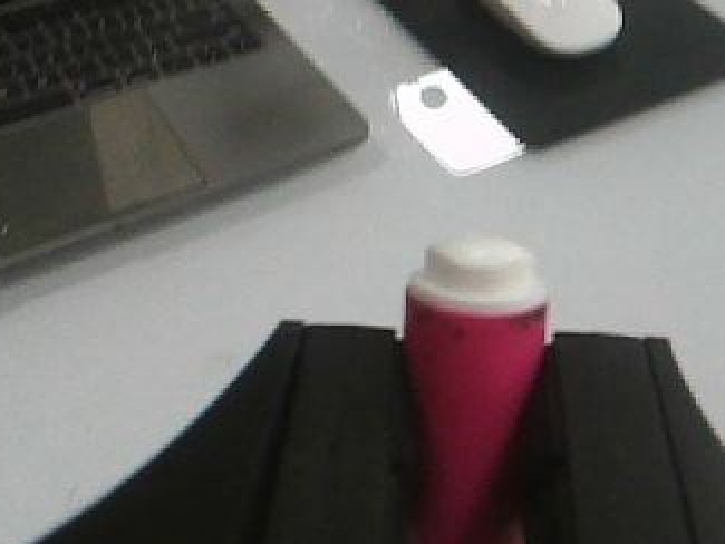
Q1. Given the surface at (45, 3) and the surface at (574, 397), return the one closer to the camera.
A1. The surface at (574, 397).

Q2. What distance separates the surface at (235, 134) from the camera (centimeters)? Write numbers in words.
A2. Fifty-three centimetres.

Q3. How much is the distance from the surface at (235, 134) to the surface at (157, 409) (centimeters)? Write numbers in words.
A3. Sixteen centimetres.

